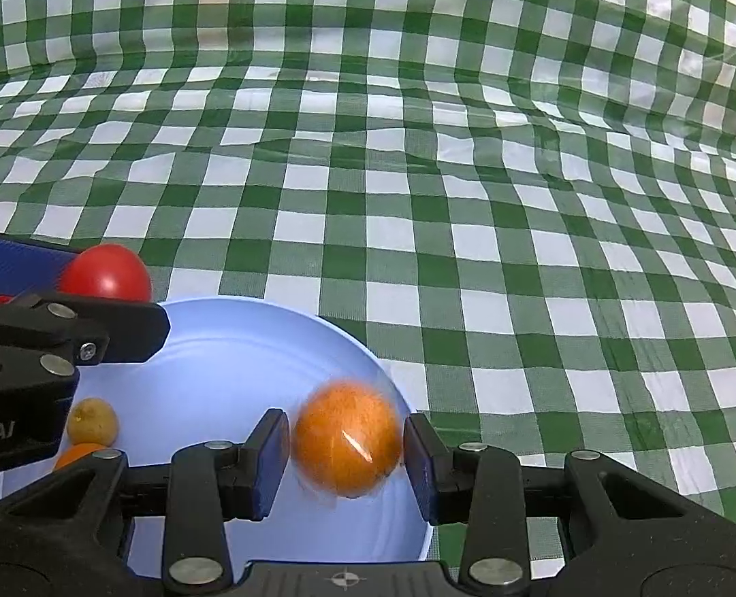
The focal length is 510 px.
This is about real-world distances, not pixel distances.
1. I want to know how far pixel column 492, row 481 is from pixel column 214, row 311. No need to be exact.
206 mm
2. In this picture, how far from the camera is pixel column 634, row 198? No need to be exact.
426 mm
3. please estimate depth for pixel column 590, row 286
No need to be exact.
337 mm
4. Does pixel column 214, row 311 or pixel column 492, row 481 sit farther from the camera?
pixel column 214, row 311
